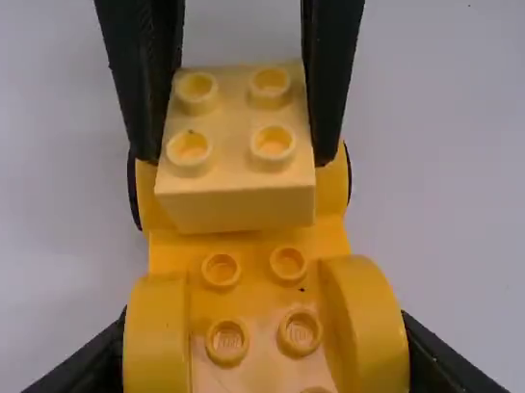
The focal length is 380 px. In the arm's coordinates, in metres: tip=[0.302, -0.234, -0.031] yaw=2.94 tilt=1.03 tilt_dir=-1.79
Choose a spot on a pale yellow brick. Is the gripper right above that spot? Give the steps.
Pale yellow brick: at (235, 178)
Going straight down, the gripper lands at: (264, 332)
Offset right in the picture ~ -0.007 m
Offset up in the picture ~ 0.022 m
Picture right, in the arm's axes = (cos(yaw), sin(yaw)) = (cos(2.94), sin(2.94)) = (-0.980, 0.200)
Picture up, in the arm's axes = (-sin(yaw), cos(yaw)) = (-0.200, -0.980)
Move = offset right * picture right + offset up * picture up = -0.007 * (-0.980, 0.200) + 0.022 * (-0.200, -0.980) = (0.002, -0.023) m
New position = tip + move = (0.302, -0.234) + (0.002, -0.023) = (0.304, -0.257) m
Length of the move = sqrt(0.002**2 + (-0.023)**2) = 0.023 m
Lined up (within 0.02 m)? 0.023 >= 0.02, so no
